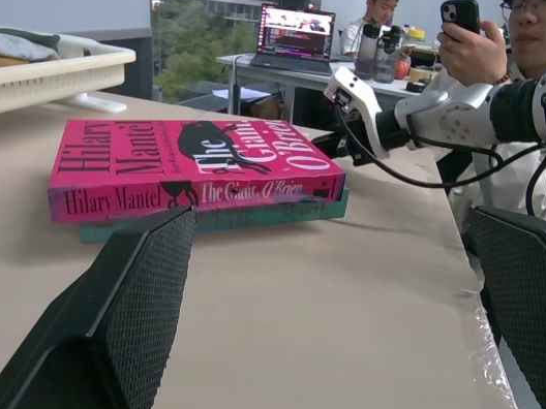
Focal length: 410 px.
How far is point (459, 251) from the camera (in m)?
0.381
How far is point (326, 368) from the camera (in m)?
0.242
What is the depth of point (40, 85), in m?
0.452
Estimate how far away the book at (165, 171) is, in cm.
32.2
